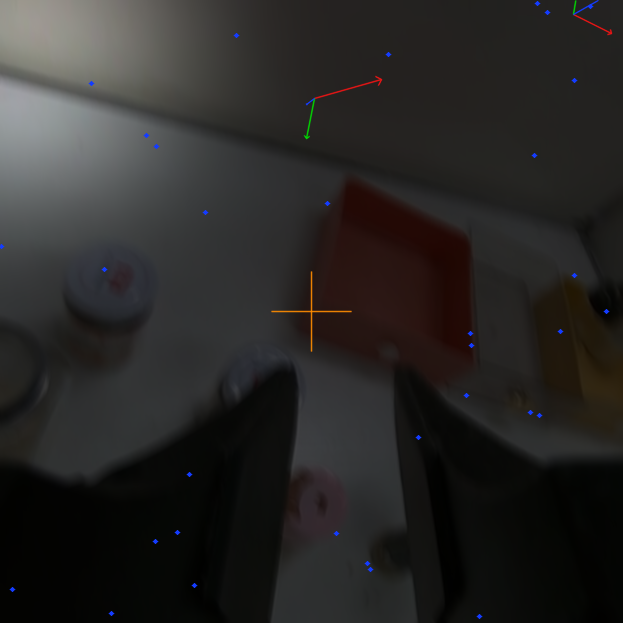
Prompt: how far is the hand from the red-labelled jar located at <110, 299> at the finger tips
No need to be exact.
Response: Distance from the claw tips to the red-labelled jar located at <110, 299> is estimated at 0.26 meters.

